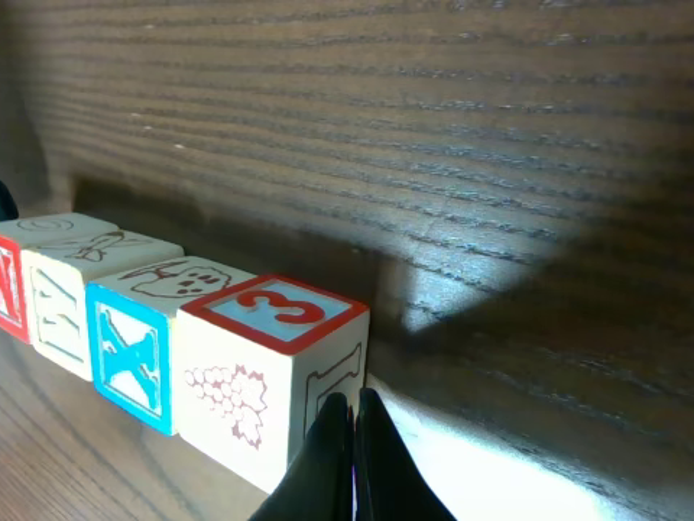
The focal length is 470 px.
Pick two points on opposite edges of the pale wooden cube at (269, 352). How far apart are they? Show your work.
Physical span ≈ 4.0 cm
Edge pixels: (231, 468), (293, 282)
Span in the image = √((293 - 231)² + (468 - 282)²) = 196 px
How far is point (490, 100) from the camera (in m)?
0.081
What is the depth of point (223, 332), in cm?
8.6
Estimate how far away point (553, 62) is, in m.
0.074
